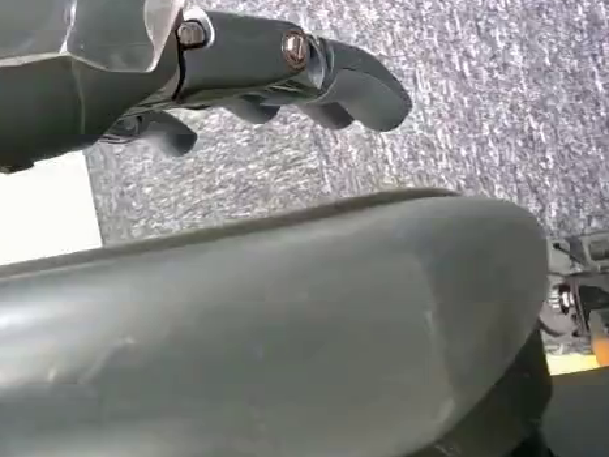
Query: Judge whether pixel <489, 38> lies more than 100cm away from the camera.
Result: no
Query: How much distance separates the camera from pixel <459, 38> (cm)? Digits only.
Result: 78.9
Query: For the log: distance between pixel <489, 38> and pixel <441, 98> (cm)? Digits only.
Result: 9.7
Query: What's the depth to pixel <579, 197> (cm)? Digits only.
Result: 69.7
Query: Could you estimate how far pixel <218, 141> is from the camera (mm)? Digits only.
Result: 1124
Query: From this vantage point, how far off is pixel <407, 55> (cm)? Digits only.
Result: 84.5
